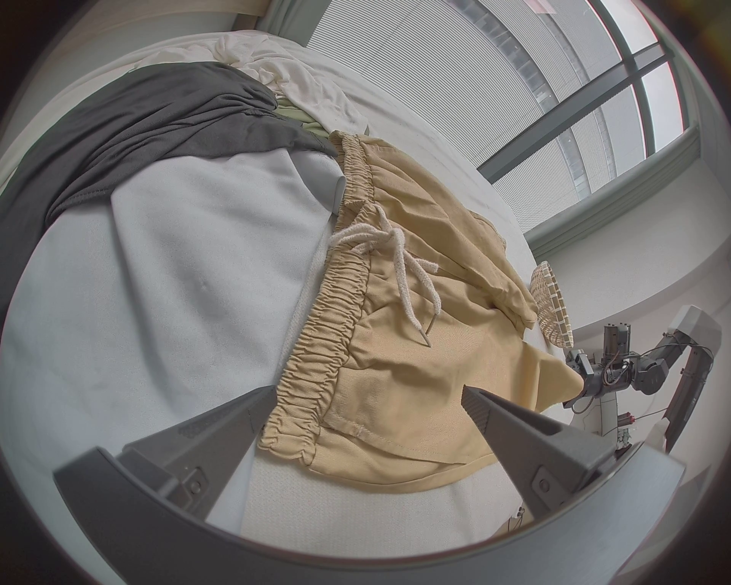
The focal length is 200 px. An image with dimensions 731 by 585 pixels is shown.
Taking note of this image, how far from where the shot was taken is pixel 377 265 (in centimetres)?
14.9

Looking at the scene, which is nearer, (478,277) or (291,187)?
(291,187)

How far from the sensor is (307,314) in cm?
12.8

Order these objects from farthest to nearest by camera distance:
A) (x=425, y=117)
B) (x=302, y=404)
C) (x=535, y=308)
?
(x=425, y=117) > (x=535, y=308) > (x=302, y=404)

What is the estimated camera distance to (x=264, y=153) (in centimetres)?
12.1

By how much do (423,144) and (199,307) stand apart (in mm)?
579

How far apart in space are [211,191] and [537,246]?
203.2 cm

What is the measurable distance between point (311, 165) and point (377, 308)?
0.124 meters

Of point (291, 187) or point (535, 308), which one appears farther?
point (535, 308)

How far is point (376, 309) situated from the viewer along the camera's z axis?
137 mm

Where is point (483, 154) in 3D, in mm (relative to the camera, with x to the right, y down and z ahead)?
(788, -923, 1023)

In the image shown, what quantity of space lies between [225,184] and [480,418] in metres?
0.189

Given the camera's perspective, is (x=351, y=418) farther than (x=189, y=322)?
Yes

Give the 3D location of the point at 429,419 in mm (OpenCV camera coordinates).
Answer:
(50, 97, 132)

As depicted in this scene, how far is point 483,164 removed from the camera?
1.091 m

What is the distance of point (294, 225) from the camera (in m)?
0.131

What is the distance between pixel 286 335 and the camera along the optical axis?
0.363 ft

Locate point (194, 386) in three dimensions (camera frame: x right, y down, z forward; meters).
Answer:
(-0.076, 0.042, 0.066)

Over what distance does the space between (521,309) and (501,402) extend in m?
0.261

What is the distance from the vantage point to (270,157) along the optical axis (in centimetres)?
12.3

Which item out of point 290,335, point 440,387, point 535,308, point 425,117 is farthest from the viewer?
point 425,117

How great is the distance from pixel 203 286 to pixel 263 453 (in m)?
0.091

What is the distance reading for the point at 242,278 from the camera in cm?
9.7
